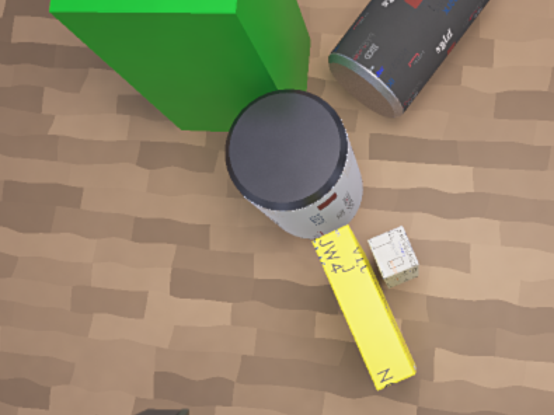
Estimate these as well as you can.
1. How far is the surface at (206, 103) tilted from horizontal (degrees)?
90 deg
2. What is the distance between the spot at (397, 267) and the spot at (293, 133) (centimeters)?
10.2 centimetres
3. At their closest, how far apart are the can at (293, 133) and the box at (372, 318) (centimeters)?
2.2 centimetres
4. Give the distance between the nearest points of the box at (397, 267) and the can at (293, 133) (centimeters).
3.1 centimetres
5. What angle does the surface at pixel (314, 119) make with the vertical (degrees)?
90 deg
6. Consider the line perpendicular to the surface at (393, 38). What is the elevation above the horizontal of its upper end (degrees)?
80 deg
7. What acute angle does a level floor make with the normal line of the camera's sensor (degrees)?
73 deg
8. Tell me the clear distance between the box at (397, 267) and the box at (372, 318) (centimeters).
0.5 centimetres
